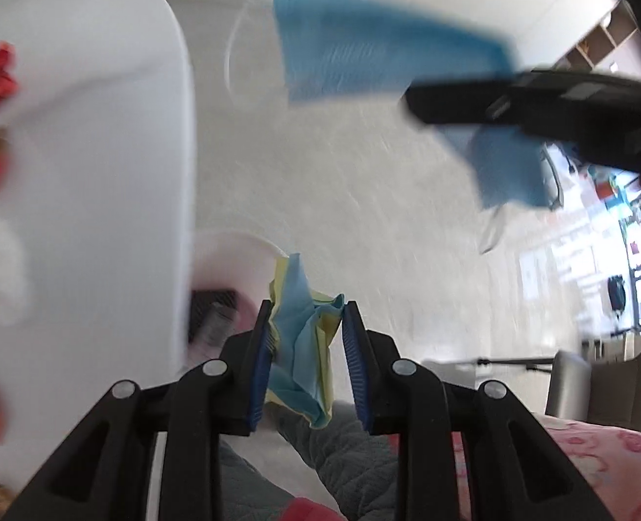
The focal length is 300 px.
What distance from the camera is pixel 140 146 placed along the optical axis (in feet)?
0.584

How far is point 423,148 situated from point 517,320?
102.1 centimetres

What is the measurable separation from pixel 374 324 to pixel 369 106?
1.004m

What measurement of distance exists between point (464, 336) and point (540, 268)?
892 millimetres

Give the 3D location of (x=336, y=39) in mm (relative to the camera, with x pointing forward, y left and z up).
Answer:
(88, -7, 79)

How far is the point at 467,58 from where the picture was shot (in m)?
0.082

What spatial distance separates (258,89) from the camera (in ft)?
3.703

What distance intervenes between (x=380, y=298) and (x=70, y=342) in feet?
3.259

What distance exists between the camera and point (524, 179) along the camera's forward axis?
110 mm

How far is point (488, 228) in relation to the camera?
54.38 inches

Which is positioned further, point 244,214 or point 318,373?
point 244,214

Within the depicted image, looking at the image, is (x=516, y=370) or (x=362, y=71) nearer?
(x=362, y=71)

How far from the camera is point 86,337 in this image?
137mm

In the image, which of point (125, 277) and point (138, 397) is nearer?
point (138, 397)

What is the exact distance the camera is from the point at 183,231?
17.6 cm

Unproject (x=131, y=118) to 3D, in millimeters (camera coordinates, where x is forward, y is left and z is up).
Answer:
(180, 145, 108)

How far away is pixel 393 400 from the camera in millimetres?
70

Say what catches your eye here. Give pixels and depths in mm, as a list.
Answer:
- white bin (235, 260): 476 mm
